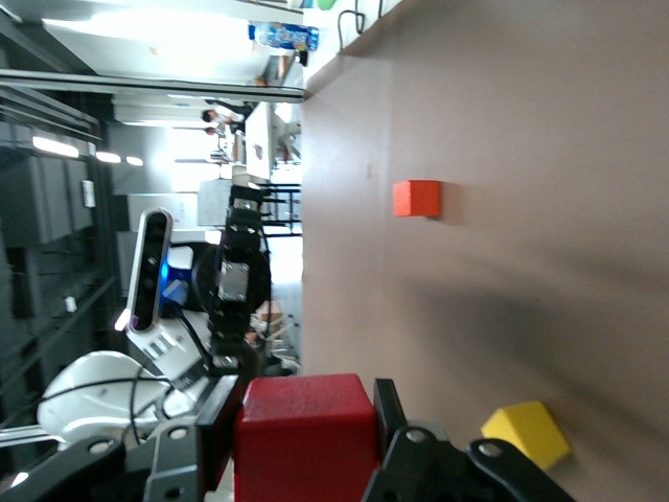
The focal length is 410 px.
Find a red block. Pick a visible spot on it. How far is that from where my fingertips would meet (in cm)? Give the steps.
Where the fingertips would meet: pixel (310, 400), depth ≈ 16.4 cm
Red block: pixel (416, 198), depth ≈ 56.8 cm
Ahead = object depth − fingertip depth = 56.8 − 16.4 = 40.4 cm
Right of the fingertips ≈ 12.2 cm
Down from the fingertips ≈ -13.6 cm
Total distance = √(ahead² + right² + down²) = √(40.4² + 12.2² + (-13.6)²) = 44.3 cm
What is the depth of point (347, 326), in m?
1.012
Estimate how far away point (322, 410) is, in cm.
14.1
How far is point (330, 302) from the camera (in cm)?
115.8
